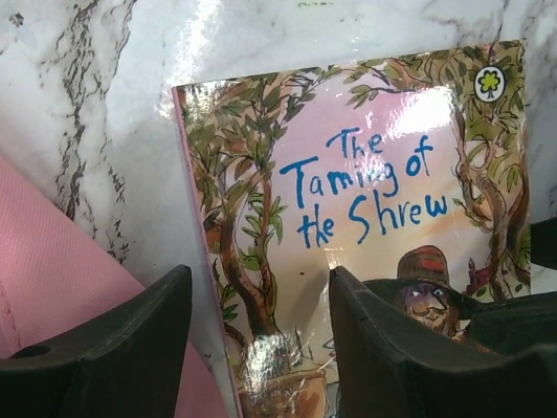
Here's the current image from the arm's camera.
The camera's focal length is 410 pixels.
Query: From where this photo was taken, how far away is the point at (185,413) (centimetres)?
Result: 14.6 cm.
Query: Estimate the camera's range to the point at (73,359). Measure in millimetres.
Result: 65 mm.
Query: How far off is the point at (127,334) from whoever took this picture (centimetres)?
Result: 8.5 cm.
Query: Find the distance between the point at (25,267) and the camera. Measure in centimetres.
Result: 12.1 cm.
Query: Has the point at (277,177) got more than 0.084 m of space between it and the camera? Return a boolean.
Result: True
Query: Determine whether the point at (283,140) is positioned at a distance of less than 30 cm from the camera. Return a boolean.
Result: True
